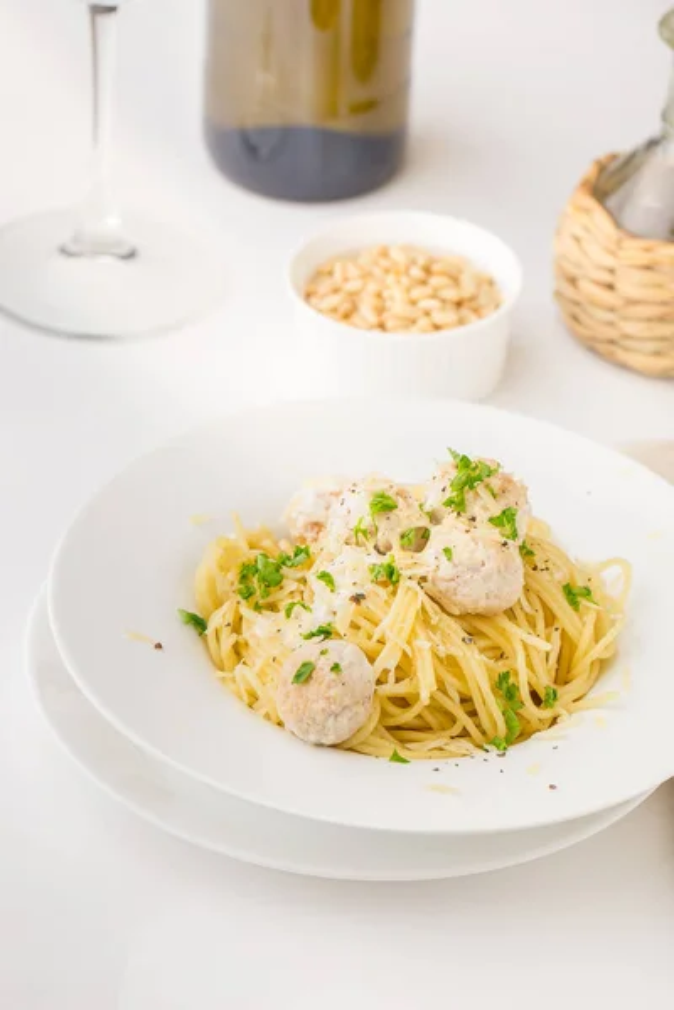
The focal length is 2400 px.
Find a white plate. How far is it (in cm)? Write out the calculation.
Position in the image: (250, 820)
Edge pixels: (53, 729), (599, 830)
Size in pixels = sqrt((599 - 53)**2 + (830 - 729)**2) = 555 px
Physical size ~ 19.8 cm
Distance from the camera = focal length * physical size / size in pixels = 2400 * 19.8 / 555 = 85.6 cm
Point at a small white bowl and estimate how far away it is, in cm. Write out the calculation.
Position in the image: (405, 350)
Edge pixels: (297, 320), (513, 307)
Size in pixels = sqrt((513 - 297)**2 + (320 - 307)**2) = 216 px
Physical size ~ 10.2 cm
Distance from the camera = focal length * physical size / size in pixels = 2400 * 10.2 / 216 = 113.3 cm
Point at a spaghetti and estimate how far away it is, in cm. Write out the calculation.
Position in the image: (422, 643)
Edge pixels: (206, 620), (604, 664)
Size in pixels = sqrt((604 - 206)**2 + (664 - 620)**2) = 400 px
Physical size ~ 15.1 cm
Distance from the camera = focal length * physical size / size in pixels = 2400 * 15.1 / 400 = 90.6 cm
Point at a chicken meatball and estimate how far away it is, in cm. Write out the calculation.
Position in the image: (479, 494)
Edge pixels: (428, 482), (529, 507)
Size in pixels = sqrt((529 - 428)**2 + (507 - 482)**2) = 104 px
Physical size ~ 4.0 cm
Distance from the camera = focal length * physical size / size in pixels = 2400 * 4.0 / 104 = 92.3 cm
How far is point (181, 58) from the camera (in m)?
1.524
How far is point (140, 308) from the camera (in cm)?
122.6
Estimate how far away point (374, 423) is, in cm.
101.4
